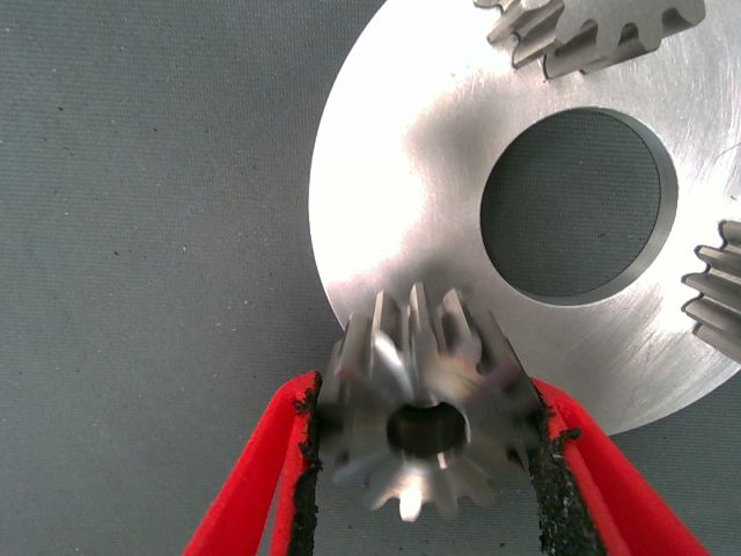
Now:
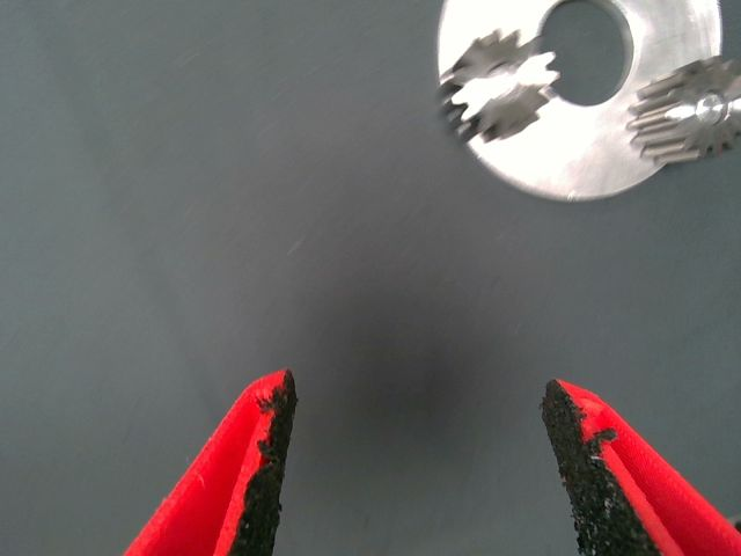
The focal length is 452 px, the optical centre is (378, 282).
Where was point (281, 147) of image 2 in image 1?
[135, 472]
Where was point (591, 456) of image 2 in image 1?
on the gripper
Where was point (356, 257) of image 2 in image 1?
out of view
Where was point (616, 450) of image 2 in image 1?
on the gripper
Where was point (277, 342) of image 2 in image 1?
out of view
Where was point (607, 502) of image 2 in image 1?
on the gripper
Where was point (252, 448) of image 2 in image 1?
on the gripper
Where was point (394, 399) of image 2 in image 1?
out of view
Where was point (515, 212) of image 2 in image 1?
hidden
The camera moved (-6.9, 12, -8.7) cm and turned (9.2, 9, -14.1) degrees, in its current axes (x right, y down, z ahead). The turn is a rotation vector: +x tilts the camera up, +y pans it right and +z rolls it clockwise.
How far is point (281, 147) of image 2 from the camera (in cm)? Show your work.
Same point in image 1: (135, 472)
Lens distortion: small
Without the rotation = (135, 472) rotated by (-9.2, -9, 14.1) degrees = (-50, 503)
Shift in y = 503 - 147 = 356 px
Pixels from centre = 503 - 282 = 221 px
Depth = (focal length · move down - pixels from centre · move ahead) / shift = (452 · 12 - 221 · (-8.7)) / 356 = (5424 - (-1922.7)) / 356 = 7346.7 / 356 = 20.6 cm
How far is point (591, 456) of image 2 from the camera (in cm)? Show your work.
Same point in image 1: it moves with the camera, so can't triangulate
Depth by eye ≈ 7.7 cm
